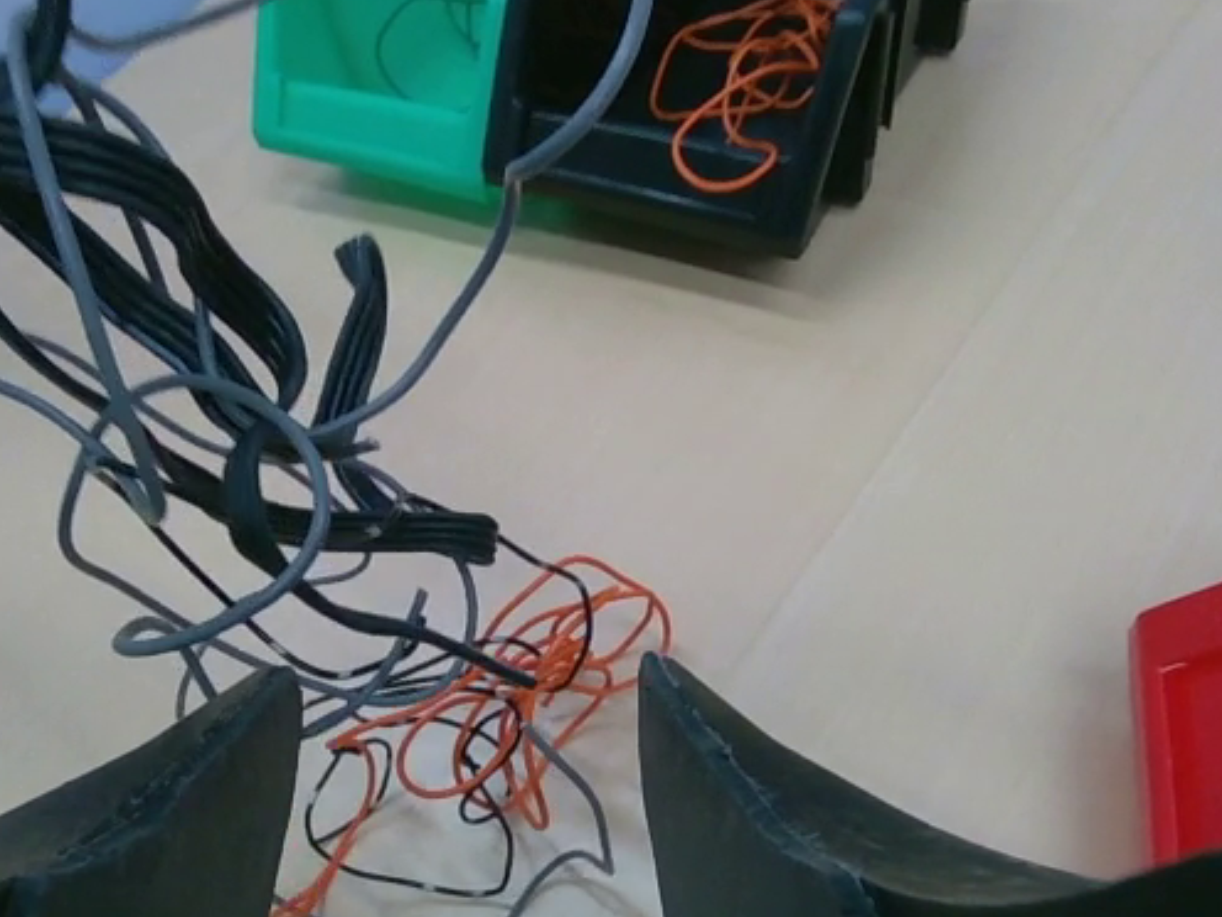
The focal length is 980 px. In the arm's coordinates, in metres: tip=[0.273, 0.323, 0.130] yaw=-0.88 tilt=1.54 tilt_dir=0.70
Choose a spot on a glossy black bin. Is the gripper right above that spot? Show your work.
Glossy black bin: at (902, 11)
Spot straight below the gripper: (605, 908)
Gap right in the picture ≈ 0.122 m
Gap up in the picture ≈ 0.225 m
Picture right, in the arm's axes = (cos(yaw), sin(yaw)) = (cos(-0.88), sin(-0.88)) = (0.637, -0.771)
Picture up, in the arm's axes = (-sin(yaw), cos(yaw)) = (0.771, 0.637)
Move = gap right × picture right + gap up × picture up = 0.122 × (0.637, -0.771) + 0.225 × (0.771, 0.637) = (0.251, 0.049) m
New position = tip + move = (0.273, 0.323) + (0.251, 0.049) = (0.524, 0.372) m
Distance to move = √(0.251² + 0.049²) = 0.256 m
Lined up (within 0.02 m)? 0.256 ≥ 0.02, so no
